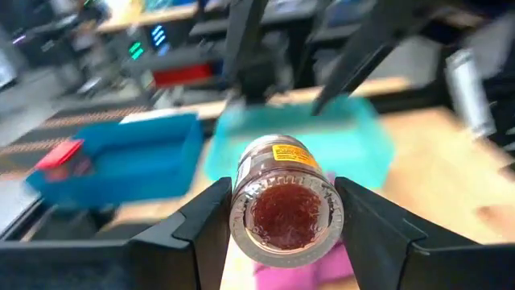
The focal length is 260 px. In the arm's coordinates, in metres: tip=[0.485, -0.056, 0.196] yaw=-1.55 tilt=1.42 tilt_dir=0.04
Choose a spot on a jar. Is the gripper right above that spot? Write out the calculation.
Jar: at (283, 205)
Where the gripper would land: (283, 193)
Offset right in the picture ≈ 0.000 m
Offset up in the picture ≈ -0.021 m
Picture right, in the arm's axes = (cos(yaw), sin(yaw)) = (cos(-1.55), sin(-1.55)) = (0.021, -1.000)
Picture up, in the arm's axes = (-sin(yaw), cos(yaw)) = (1.000, 0.021)
Move = offset right * picture right + offset up * picture up = 0.000 * (0.021, -1.000) + (-0.021) * (1.000, 0.021) = (-0.021, 0.000) m
Target = tip + move = (0.485, -0.056) + (-0.021, 0.000) = (0.464, -0.056) m
Distance to move = sqrt((-0.021)^2 + 0.000^2) = 0.021 m
Lined up (within 0.02 m)? 0.021 >= 0.02, so no
